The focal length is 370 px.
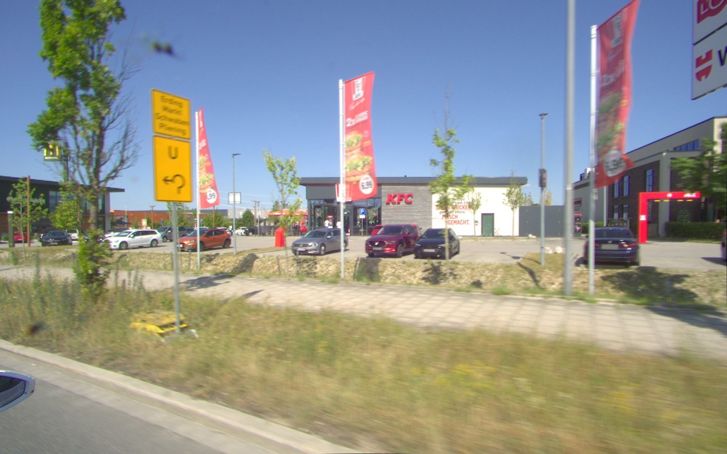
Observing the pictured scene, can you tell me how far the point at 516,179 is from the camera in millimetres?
37117

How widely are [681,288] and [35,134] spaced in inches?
644

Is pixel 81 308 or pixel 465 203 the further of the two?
pixel 465 203

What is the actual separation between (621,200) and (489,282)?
113ft

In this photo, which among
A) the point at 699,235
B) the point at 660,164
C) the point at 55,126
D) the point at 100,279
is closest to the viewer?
the point at 55,126

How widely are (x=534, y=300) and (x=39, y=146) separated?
8.96 m

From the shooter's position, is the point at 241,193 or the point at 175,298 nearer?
the point at 175,298

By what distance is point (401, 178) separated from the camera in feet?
130

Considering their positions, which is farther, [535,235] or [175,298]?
[535,235]

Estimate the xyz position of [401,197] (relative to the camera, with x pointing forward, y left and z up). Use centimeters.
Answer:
(4001, -409, 381)

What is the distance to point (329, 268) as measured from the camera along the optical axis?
18.0 metres

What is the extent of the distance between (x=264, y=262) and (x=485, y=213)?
25.6 meters

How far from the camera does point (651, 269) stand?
1307 cm

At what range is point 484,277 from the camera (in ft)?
47.8

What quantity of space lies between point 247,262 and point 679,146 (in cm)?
4064

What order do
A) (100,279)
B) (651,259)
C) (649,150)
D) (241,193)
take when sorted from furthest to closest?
(649,150) > (241,193) > (651,259) > (100,279)

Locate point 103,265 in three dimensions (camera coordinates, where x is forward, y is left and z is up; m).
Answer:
(6.71, 4.69, -0.54)

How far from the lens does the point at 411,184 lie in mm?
39810

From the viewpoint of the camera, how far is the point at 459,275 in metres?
15.1

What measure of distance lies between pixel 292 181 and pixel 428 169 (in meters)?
6.40

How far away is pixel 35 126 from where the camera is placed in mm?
5775

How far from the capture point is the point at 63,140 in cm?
612

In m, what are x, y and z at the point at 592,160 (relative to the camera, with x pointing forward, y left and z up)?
(9.60, -5.90, 1.81)
